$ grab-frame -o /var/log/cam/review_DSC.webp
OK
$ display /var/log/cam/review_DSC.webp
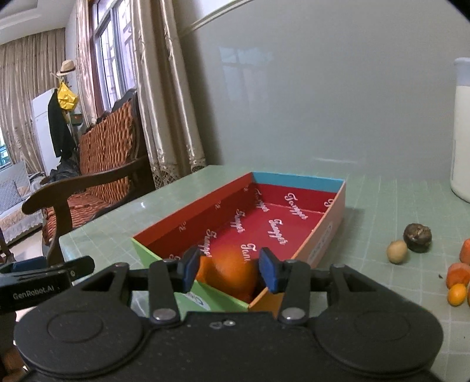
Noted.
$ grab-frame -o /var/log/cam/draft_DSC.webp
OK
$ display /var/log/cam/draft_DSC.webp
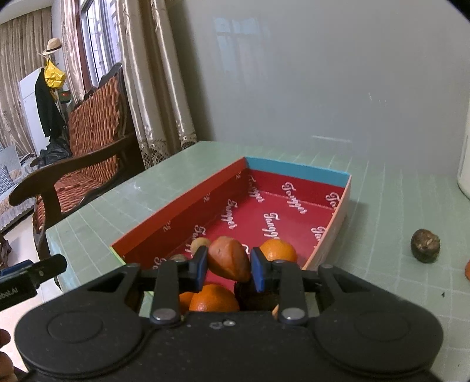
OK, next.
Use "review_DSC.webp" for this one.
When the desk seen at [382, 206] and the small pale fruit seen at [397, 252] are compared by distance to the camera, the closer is the small pale fruit.
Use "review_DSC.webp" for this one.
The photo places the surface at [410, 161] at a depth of 15 inches.
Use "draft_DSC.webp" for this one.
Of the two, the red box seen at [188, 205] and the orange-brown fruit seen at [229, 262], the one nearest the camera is the orange-brown fruit.
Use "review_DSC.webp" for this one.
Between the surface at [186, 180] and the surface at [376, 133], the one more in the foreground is the surface at [376, 133].
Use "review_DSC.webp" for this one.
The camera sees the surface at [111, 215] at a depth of 18 inches.
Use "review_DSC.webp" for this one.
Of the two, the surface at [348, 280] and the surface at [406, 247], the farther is the surface at [406, 247].
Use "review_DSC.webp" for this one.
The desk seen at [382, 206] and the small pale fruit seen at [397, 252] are 6 inches apart.
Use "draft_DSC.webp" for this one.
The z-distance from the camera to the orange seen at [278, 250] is 8 inches.
